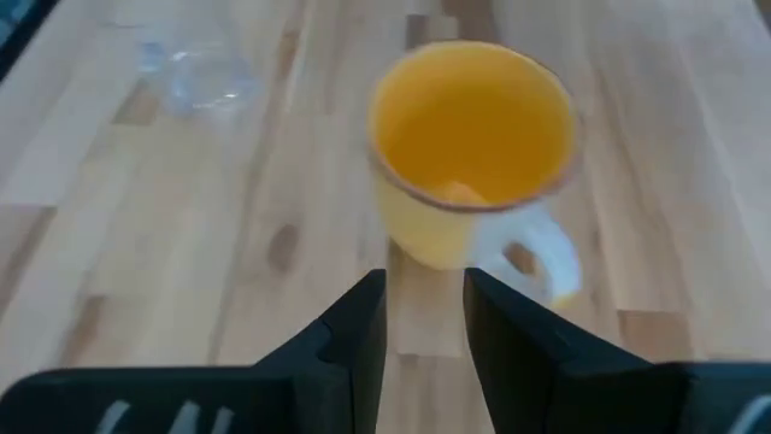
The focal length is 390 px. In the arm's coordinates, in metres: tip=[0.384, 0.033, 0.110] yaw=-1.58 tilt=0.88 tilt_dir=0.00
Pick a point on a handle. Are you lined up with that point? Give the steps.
Handle: pixel (528, 228)
Going straight down, the gripper lands at: (415, 358)
Error right in the picture ≈ 0.042 m
Error up in the picture ≈ 0.032 m
Picture right, in the arm's axes = (cos(yaw), sin(yaw)) = (cos(-1.58), sin(-1.58)) = (-0.009, -1.000)
Picture up, in the arm's axes = (-sin(yaw), cos(yaw)) = (1.000, -0.009)
Move = error right × picture right + error up × picture up = 0.042 × (-0.009, -1.000) + 0.032 × (1.000, -0.009) = (0.032, -0.042) m
Goal = tip + move = (0.384, 0.033) + (0.032, -0.042) = (0.416, -0.009) m
Distance to move = √(0.032² + (-0.042)²) = 0.053 m
Lined up (within 0.02 m)? 0.053 ≥ 0.02, so no
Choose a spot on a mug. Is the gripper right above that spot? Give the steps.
Mug: pixel (472, 119)
Going straight down, the gripper lands at: (415, 358)
Error right in the picture ≈ 0.031 m
Error up in the picture ≈ 0.105 m
Picture right, in the arm's axes = (cos(yaw), sin(yaw)) = (cos(-1.58), sin(-1.58)) = (-0.009, -1.000)
Picture up, in the arm's axes = (-sin(yaw), cos(yaw)) = (1.000, -0.009)
Move = error right × picture right + error up × picture up = 0.031 × (-0.009, -1.000) + 0.105 × (1.000, -0.009) = (0.105, -0.032) m
Goal = tip + move = (0.384, 0.033) + (0.105, -0.032) = (0.489, 0.001) m
Distance to move = √(0.105² + (-0.032)²) = 0.110 m
Lined up (within 0.02 m)? 0.110 ≥ 0.02, so no
